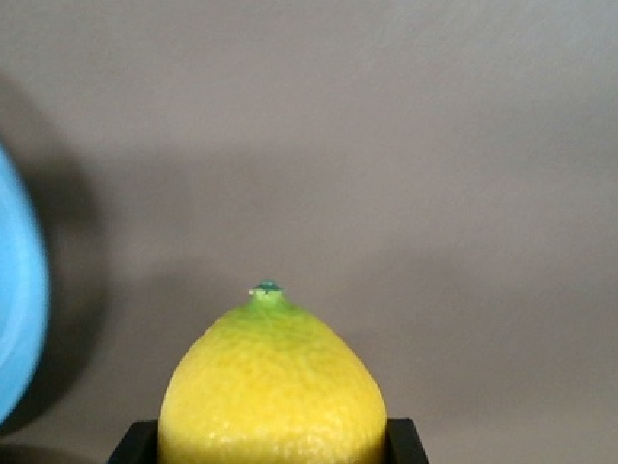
- depth to the lemon seen at (x=272, y=386): 5.0 inches
- nearer the camera, the point at (x=441, y=291) or the point at (x=316, y=406): the point at (x=316, y=406)
- the point at (x=340, y=265) to the point at (x=352, y=447) depth separation: 3.9 inches
